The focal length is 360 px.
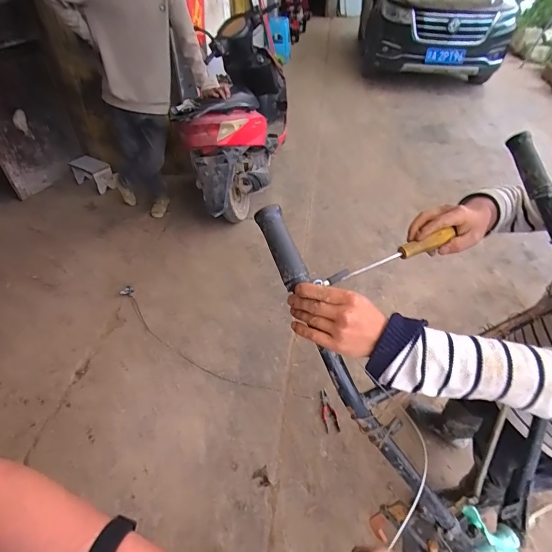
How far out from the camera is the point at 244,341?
1.864 m

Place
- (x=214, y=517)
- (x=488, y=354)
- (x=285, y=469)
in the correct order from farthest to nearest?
(x=285, y=469), (x=214, y=517), (x=488, y=354)

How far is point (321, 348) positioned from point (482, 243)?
2.422 metres

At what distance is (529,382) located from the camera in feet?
1.367

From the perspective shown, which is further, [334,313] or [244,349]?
[244,349]

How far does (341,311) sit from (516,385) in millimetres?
222

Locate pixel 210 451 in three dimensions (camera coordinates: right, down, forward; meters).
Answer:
(-0.267, 0.711, 1.454)

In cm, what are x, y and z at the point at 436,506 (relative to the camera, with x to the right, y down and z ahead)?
(26.3, 37.9, 59.0)

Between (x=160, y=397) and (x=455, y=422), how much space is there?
1.230m

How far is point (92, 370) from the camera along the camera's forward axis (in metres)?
1.721

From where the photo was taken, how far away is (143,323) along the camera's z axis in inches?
75.09

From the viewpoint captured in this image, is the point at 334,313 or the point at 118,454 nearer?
the point at 334,313

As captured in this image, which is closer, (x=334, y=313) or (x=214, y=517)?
(x=334, y=313)

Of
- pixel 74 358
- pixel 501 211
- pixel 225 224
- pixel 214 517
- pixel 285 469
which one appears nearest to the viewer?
pixel 501 211

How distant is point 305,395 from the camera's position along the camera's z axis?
5.312ft

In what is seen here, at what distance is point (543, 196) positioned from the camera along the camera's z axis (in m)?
0.641

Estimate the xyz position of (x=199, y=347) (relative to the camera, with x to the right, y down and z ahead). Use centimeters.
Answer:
(-38.7, 36.2, 180.9)

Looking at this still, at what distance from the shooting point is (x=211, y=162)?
8.044ft

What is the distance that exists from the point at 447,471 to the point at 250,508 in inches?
30.82

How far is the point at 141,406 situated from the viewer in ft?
5.197

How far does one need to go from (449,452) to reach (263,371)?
2.825 ft

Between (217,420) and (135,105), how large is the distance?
2024mm

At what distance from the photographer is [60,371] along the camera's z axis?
5.623ft
